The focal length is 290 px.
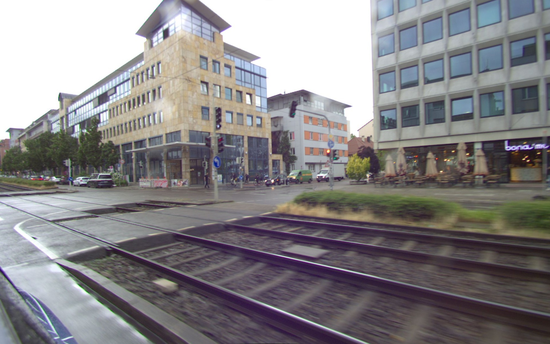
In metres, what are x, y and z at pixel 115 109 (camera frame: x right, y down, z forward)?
(-27.25, -10.40, 50.07)

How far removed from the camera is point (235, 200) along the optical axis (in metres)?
17.1

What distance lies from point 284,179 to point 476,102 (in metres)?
19.6

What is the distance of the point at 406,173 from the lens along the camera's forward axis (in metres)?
23.5

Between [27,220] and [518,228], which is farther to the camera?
[27,220]

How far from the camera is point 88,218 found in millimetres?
10564

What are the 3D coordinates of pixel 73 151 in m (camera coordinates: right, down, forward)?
(-41.82, -4.02, 60.69)

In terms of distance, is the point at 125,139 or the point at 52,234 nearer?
the point at 52,234

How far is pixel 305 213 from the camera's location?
9.27 m

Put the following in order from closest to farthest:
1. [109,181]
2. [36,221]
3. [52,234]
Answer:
[52,234] < [36,221] < [109,181]

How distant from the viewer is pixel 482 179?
21031mm

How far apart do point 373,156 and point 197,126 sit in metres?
22.2

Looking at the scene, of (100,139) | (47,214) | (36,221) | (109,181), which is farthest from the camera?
(100,139)

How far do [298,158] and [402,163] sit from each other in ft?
110

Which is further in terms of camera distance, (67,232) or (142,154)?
(142,154)

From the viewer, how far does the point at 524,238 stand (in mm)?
5711

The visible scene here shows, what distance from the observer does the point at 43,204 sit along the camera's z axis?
650 inches

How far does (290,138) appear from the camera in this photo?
6167 cm

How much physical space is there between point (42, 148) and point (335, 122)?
6732 cm

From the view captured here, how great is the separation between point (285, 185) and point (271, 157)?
1487 cm

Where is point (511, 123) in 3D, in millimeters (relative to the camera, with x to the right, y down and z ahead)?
(17017, -3235, 20239)

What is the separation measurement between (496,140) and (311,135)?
39681mm

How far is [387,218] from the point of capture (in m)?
8.02
